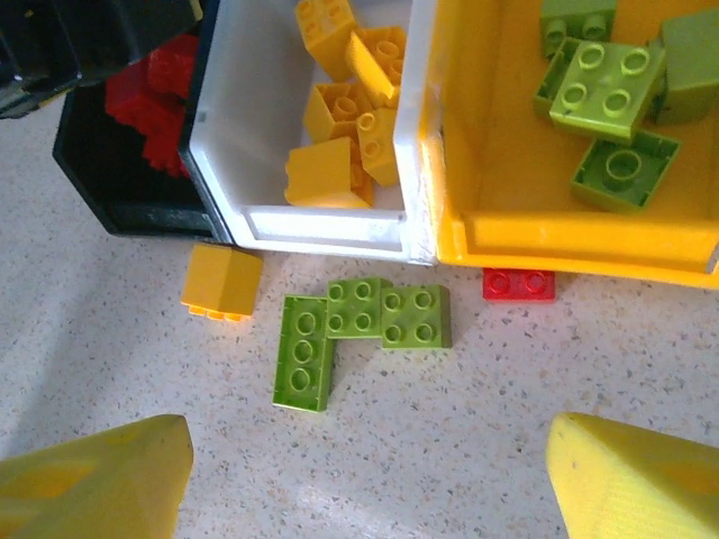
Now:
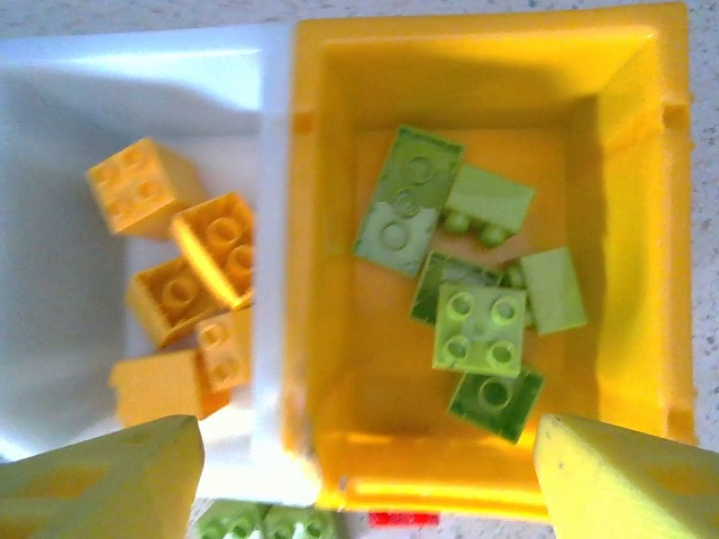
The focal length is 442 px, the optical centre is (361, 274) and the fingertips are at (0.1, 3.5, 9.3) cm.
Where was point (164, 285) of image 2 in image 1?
[335, 99]
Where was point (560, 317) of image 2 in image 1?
[697, 74]
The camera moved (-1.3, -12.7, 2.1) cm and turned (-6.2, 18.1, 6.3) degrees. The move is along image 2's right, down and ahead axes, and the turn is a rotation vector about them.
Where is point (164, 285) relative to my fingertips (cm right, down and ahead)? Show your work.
In image 1: (335, 99)
Lens distortion: small
Corrected for the turn = (335, 99) rotated by (6.2, -18.1, -6.3) degrees = (156, 36)
Parallax in y = 36 − 285 = -249 px
Pixels from centre = 36 − 274 = -238 px
Depth = (focal length × move down − pixels from centre × move ahead) ÷ parallax = (442 × (-12.7) − (-238) × 2.1) ÷ (-249) = (-5613.4 − (-499.8)) ÷ (-249) = -5113.6 ÷ (-249) = 20.5 cm
Right of the camera = (x − centre x) × depth ÷ focal length = (164 − 361) × 20.5 ÷ 442 = -9.1 cm
Down from the camera = (y − centre y) × depth ÷ focal length = (285 − 274) × 20.5 ÷ 442 = 0.5 cm
Offset = (right, down, depth) − fingertips = (-9.1, 0.5, 20.5) − (0.1, 3.5, 9.3) = (-9.2, -3.0, 11.2) cm
Between the fingers? no
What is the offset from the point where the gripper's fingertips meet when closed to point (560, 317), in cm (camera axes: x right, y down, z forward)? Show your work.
In image 1: (697, 74)
Lens distortion: small
Corrected for the turn = (697, 74) rotated by (6.2, -18.1, -6.3) degrees = (504, 25)
Parallax in y = 25 − 317 = -292 px
Pixels from centre = 25 − 274 = -249 px
Depth = (focal length × move down − pixels from centre × move ahead) ÷ parallax = (442 × (-12.7) − (-249) × 2.1) ÷ (-292) = (-5613.4 − (-522.9)) ÷ (-292) = -5090.5 ÷ (-292) = 17.4 cm
Right of the camera = (x − centre x) × depth ÷ focal length = (560 − 361) × 17.4 ÷ 442 = 7.8 cm
Down from the camera = (y − centre y) × depth ÷ focal length = (317 − 274) × 17.4 ÷ 442 = 1.7 cm
Offset = (right, down, depth) − fingertips = (7.8, 1.7, 17.4) − (0.1, 3.5, 9.3) = (7.7, -1.8, 8.1) cm
Between the fingers? no
